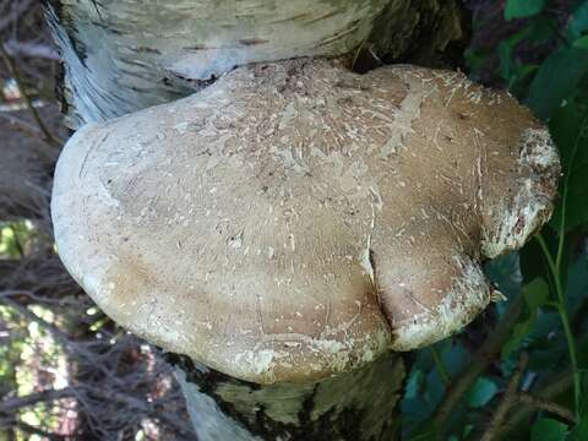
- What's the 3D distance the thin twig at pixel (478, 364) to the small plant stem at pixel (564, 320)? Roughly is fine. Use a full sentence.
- The vector from the thin twig at pixel (478, 364) to the small plant stem at pixel (564, 320) has a length of 0.06 m.
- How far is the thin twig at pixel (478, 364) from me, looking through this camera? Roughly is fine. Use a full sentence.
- From the viewpoint of this photo, the thin twig at pixel (478, 364) is 0.53 m away.
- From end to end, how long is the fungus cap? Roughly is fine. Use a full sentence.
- The physical length of the fungus cap comes to roughly 0.17 m.
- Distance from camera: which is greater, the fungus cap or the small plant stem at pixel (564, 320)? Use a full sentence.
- Comparing how far the fungus cap and the small plant stem at pixel (564, 320) are from the camera, the farther is the small plant stem.
